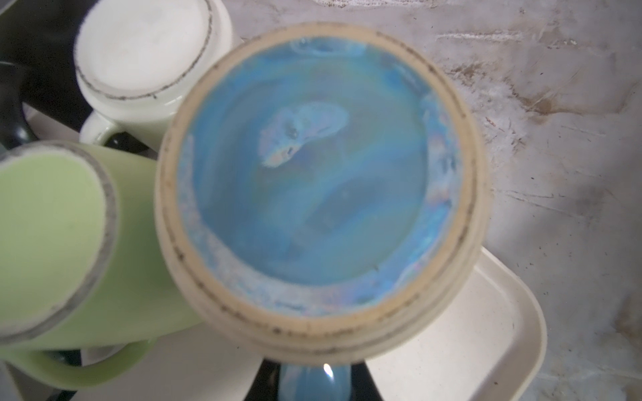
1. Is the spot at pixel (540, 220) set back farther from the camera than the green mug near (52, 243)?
yes
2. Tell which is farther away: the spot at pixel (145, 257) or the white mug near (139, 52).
the white mug near (139, 52)
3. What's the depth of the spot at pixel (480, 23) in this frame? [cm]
approx. 18.9 centimeters
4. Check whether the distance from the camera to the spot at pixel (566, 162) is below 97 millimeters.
no
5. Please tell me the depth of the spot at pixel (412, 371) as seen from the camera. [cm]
approx. 13.8 centimeters
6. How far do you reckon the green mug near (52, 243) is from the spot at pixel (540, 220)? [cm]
approx. 24.4 centimeters
